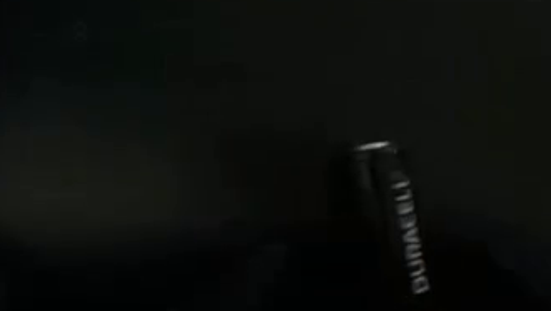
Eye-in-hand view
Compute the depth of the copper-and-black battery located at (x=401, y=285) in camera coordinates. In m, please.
0.106

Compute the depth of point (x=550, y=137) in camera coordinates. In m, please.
0.114

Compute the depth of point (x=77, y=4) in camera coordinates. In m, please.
0.120

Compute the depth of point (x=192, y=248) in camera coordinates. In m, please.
0.116

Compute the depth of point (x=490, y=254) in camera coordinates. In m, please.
0.113

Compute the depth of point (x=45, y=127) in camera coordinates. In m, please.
0.118

